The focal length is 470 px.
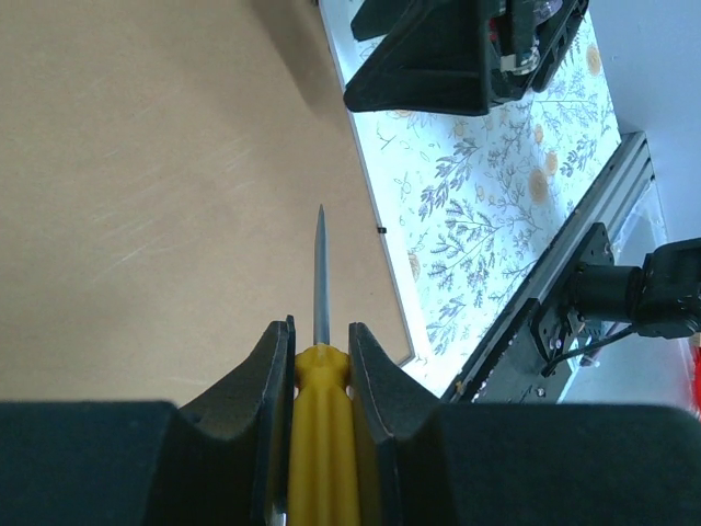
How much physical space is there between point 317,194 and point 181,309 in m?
0.11

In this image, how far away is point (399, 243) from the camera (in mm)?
371

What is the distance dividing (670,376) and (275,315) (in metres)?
0.80

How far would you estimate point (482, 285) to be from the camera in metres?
0.45

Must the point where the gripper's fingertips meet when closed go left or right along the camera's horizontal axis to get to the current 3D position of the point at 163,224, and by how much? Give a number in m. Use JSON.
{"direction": "left", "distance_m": 0.085}

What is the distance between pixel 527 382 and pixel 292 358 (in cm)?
44.3

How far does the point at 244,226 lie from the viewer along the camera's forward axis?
260 millimetres

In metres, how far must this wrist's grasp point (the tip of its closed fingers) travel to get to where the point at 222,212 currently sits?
0.13

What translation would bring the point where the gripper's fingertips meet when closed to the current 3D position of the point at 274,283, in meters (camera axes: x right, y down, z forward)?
(-0.036, -0.009, 0.123)

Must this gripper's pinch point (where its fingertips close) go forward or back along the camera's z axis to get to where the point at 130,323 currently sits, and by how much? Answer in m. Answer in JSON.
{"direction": "forward", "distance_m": 0.071}

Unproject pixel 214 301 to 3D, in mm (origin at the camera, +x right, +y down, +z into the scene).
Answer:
(-73, 21, 247)

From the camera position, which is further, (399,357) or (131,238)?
(399,357)

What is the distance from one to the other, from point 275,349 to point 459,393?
1.147 ft

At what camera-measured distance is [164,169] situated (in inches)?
9.07

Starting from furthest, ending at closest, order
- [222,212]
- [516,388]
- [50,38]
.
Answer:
[516,388] → [222,212] → [50,38]

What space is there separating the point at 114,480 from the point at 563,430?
0.101ft

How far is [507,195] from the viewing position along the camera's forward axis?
0.47 meters

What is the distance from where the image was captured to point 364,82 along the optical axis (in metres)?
0.25

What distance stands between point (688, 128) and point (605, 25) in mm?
187

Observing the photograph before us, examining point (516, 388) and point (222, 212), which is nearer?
point (222, 212)

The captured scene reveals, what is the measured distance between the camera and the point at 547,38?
406 millimetres

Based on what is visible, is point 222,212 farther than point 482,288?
No

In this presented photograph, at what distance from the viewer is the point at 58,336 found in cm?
20.1

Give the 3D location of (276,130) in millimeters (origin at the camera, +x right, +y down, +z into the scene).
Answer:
(-43, -76, 272)

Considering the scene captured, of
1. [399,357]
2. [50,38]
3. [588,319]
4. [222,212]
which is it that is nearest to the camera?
[50,38]

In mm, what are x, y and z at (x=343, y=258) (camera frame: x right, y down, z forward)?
(-5, -3, 327)

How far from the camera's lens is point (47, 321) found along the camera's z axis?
0.20 m
